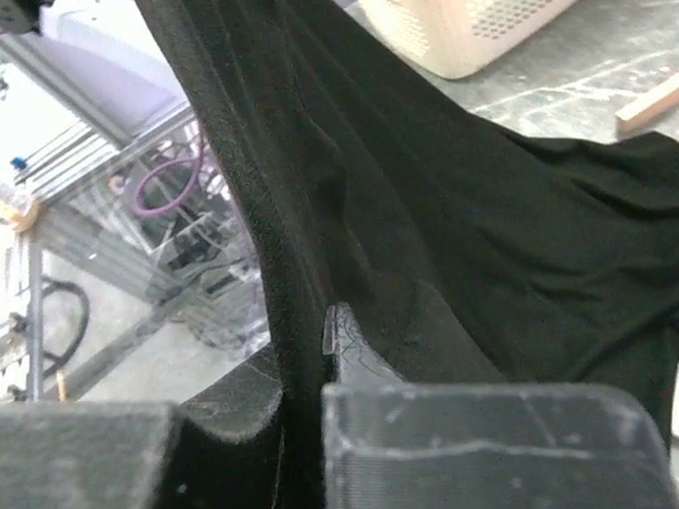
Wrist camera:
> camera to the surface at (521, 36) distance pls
24.6 inches
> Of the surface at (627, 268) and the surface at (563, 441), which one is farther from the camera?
The surface at (627, 268)
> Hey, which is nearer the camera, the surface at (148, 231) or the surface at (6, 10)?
The surface at (6, 10)
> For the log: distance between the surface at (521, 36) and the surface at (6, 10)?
21.3 inches
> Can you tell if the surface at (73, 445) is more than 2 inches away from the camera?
Nope
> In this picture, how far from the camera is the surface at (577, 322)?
17.5 inches
